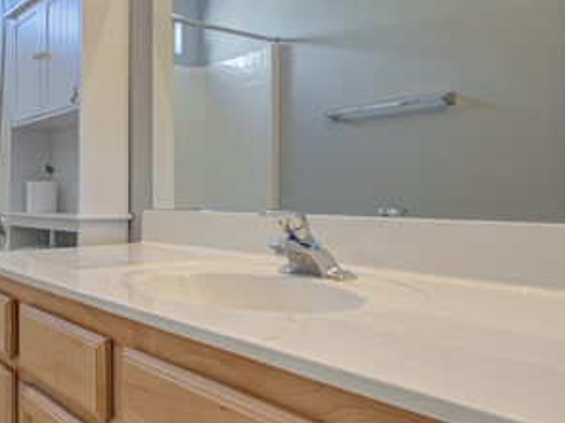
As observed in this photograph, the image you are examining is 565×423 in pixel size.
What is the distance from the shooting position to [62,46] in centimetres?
177

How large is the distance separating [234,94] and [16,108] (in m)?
1.17

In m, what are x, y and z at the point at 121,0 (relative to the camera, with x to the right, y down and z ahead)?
(-0.56, -0.74, 1.76)

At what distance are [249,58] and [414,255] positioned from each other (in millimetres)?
689

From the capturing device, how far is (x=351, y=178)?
124 cm

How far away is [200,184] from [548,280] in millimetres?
944

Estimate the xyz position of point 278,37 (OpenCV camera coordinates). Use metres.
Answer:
(-0.02, -0.44, 1.37)

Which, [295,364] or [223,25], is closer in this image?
[295,364]

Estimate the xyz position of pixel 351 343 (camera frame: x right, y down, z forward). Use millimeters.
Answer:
(65, 140, 604)

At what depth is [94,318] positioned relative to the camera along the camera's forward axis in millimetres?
857

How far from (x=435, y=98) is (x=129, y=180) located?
1086mm

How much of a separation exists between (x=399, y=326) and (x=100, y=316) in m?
0.46

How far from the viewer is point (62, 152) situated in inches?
85.6

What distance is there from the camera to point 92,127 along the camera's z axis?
1708 mm

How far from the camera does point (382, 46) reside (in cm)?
119

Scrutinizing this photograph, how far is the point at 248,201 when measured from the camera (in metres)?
1.45

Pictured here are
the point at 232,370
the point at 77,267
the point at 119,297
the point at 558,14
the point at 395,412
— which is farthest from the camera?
the point at 77,267

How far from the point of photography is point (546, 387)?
499mm

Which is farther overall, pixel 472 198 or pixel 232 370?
pixel 472 198

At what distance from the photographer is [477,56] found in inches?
41.7

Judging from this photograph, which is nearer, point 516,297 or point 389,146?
point 516,297

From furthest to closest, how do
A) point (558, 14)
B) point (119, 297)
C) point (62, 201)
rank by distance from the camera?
point (62, 201) > point (558, 14) > point (119, 297)

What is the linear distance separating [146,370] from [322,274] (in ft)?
1.42
